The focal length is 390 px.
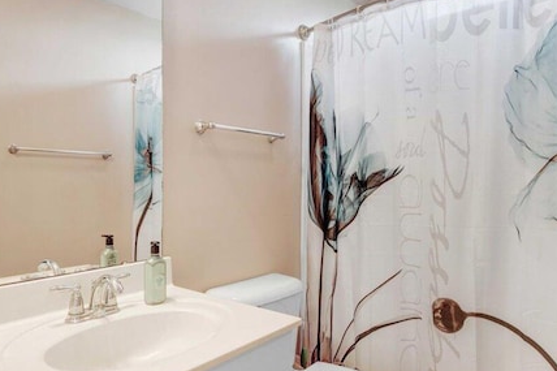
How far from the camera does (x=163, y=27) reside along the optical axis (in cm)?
134

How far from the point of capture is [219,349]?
0.82 metres

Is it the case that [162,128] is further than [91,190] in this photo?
Yes

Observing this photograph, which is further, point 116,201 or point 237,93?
point 237,93

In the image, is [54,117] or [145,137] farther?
[145,137]

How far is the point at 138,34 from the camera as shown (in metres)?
1.24

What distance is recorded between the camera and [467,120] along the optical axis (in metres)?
1.57

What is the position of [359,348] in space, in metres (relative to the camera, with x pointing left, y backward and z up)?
(-0.36, -1.79, -0.74)

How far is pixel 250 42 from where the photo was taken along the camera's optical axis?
5.65 ft

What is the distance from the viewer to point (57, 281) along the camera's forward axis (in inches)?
39.7

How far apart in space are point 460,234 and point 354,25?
101 centimetres

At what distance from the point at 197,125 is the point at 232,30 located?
47cm

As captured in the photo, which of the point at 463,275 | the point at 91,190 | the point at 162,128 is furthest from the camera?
the point at 463,275

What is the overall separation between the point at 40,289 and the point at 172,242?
48 centimetres

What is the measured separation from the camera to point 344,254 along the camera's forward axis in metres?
1.82

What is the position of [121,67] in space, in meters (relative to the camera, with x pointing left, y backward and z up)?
(0.50, -1.20, 0.38)

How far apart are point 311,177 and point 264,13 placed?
78cm

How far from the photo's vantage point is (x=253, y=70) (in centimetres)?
174

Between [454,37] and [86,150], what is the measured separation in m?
1.43

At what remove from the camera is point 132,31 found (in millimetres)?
1227

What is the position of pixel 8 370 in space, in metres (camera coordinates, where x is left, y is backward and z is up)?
(0.52, -0.67, -0.36)

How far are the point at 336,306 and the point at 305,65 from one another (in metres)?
1.20

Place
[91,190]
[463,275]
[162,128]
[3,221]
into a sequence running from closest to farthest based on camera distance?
1. [3,221]
2. [91,190]
3. [162,128]
4. [463,275]
